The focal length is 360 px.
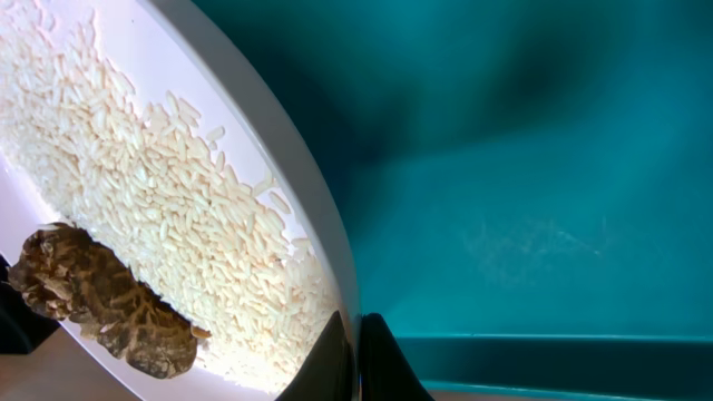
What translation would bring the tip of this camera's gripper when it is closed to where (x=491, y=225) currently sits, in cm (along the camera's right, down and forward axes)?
(4.8, -2.5, 3.3)

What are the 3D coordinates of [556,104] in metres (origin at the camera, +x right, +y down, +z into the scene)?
(0.057, -0.028, 0.104)

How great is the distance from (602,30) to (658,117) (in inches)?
1.11

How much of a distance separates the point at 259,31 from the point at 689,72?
5.03 inches

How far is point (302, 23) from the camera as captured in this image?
121mm

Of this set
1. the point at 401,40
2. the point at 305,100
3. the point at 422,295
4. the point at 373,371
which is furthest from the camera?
the point at 422,295

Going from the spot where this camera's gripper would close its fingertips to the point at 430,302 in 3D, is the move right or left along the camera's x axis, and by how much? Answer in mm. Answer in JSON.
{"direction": "right", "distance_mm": 32}

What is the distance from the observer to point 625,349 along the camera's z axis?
0.420ft

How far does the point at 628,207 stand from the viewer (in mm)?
109

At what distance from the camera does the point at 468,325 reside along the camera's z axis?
0.501 ft

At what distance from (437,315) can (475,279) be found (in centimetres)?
2.7

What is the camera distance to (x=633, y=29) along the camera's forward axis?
0.09 meters

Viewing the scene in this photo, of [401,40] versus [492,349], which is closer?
[401,40]

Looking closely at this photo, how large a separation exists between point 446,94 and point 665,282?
9.2 cm

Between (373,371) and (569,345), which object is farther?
(569,345)

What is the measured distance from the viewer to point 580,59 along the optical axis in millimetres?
97

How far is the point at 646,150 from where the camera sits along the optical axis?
3.96 inches

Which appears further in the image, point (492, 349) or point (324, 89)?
point (492, 349)

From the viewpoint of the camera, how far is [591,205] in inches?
4.43

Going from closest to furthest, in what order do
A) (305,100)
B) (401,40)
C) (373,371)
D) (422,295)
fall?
(373,371) → (401,40) → (305,100) → (422,295)

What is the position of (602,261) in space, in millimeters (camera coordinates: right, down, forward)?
(81, 20, 119)

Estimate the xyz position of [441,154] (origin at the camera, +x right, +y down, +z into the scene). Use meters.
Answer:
(0.028, -0.016, 0.124)

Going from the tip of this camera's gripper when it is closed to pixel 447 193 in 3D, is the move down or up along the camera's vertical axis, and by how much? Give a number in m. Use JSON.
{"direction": "up", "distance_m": 0.037}

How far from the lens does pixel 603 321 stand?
0.422 feet

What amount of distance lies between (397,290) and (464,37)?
0.10m

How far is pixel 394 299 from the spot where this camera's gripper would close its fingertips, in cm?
6.8
